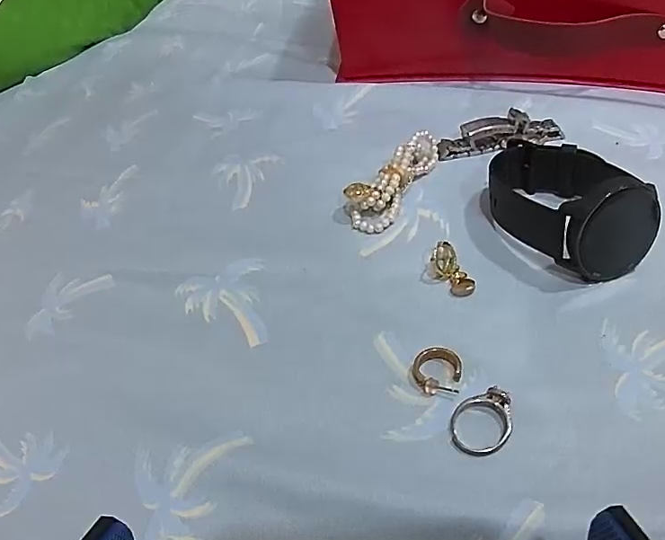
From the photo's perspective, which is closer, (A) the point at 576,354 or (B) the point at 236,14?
(A) the point at 576,354

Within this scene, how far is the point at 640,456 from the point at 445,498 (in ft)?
0.23

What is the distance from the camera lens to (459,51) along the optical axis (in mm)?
350

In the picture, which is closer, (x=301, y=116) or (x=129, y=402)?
(x=129, y=402)

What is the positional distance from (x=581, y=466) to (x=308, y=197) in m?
0.18

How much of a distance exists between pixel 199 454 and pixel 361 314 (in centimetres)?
8.3

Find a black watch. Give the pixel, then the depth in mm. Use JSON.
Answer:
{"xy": [578, 212], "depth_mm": 194}

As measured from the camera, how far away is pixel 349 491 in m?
0.17

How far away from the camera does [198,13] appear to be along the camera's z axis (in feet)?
1.84

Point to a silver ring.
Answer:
(482, 422)

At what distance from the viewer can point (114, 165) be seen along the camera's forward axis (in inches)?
13.66

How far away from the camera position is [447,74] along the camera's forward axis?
36.4 cm

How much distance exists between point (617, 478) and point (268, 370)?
13.2 centimetres

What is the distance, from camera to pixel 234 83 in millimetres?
408

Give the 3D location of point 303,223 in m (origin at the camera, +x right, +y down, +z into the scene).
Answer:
(-0.014, -0.023, 0.267)

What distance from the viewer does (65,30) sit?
57.2 cm

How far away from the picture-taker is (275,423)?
18.8 cm

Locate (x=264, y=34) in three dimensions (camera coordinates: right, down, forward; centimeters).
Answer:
(-6.4, -22.2, 48.4)

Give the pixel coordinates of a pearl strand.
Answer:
(390, 193)

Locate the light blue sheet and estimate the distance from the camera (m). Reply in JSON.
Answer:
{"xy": [86, 326], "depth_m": 0.241}

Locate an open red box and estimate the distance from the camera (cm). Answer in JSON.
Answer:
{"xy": [545, 9], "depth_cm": 31.6}

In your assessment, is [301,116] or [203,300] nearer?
[203,300]
